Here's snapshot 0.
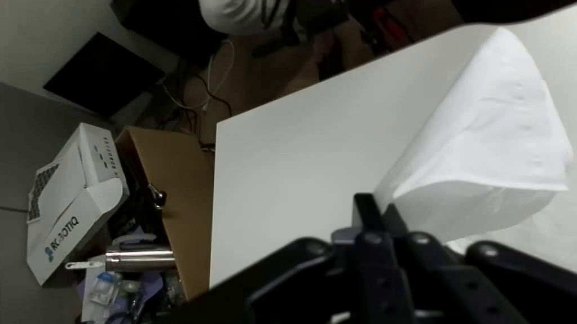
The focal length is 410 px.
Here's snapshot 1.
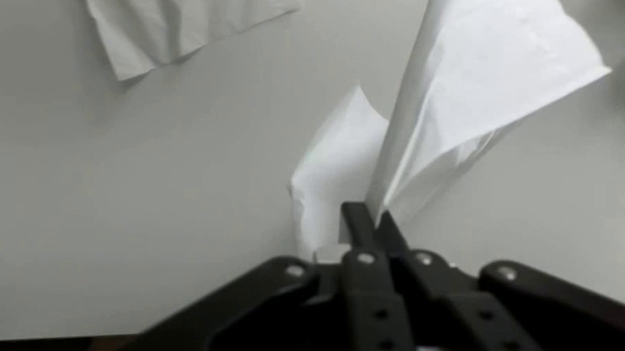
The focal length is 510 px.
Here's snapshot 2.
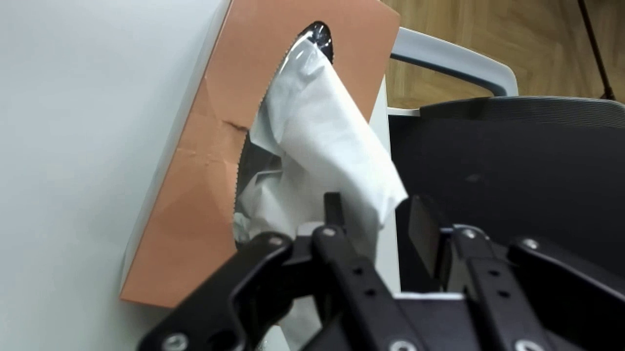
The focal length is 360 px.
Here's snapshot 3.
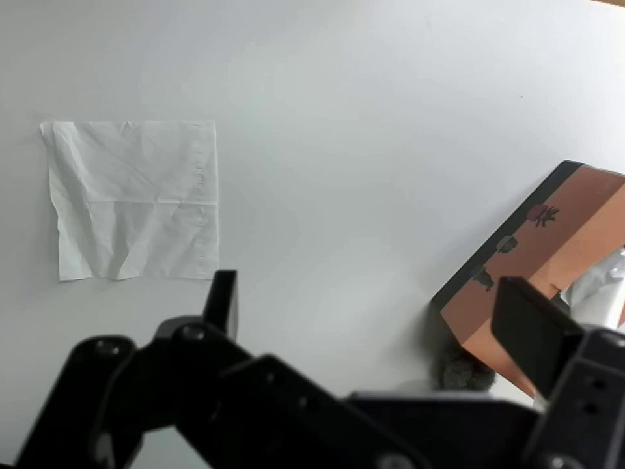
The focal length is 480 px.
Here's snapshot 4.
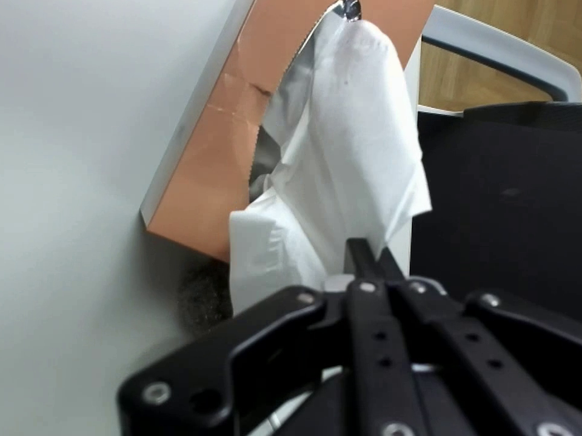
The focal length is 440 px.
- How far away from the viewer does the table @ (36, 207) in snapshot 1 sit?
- About 62.5 cm from the camera.
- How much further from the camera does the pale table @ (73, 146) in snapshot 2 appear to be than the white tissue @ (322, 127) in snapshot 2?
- 9.2 cm behind.
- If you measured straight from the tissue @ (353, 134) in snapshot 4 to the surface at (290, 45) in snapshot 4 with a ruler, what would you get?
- Just about 13.9 cm.
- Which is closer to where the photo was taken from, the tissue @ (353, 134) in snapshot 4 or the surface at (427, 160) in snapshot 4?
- That would be the tissue @ (353, 134) in snapshot 4.
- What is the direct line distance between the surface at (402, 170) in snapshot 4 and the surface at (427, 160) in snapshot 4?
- That's roughly 49.9 cm.
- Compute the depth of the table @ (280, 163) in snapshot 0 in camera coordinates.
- 67.5 cm or so.
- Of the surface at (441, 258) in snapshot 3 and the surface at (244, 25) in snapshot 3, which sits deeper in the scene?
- Farther: the surface at (441, 258) in snapshot 3
